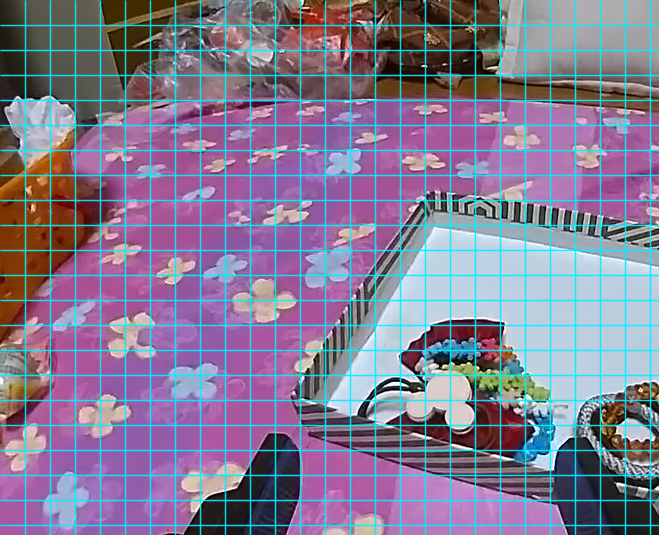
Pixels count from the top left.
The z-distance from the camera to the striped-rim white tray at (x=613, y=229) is 360mm.
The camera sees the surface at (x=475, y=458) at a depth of 233mm.
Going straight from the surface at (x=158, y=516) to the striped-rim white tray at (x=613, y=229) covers 372mm.
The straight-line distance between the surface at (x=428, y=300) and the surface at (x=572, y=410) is 133mm.
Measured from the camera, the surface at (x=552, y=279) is 367mm away.
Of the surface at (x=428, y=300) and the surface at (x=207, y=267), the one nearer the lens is the surface at (x=428, y=300).
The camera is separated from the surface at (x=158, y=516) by 274mm.
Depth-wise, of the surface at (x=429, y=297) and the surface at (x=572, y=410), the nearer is the surface at (x=572, y=410).
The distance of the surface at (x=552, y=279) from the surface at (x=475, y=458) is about 184mm.
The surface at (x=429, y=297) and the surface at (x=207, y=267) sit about 201mm from each other.
